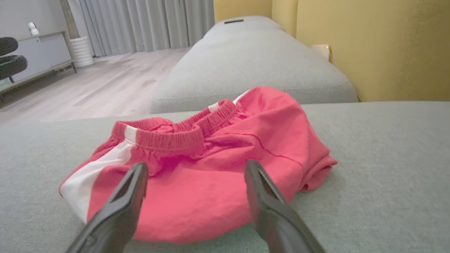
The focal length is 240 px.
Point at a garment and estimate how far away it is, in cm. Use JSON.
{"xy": [216, 184], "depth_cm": 18.9}
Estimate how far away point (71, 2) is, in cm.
342.2
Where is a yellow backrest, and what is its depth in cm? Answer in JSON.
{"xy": [406, 23], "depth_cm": 45.5}
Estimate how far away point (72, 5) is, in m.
3.433
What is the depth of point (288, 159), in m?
0.196
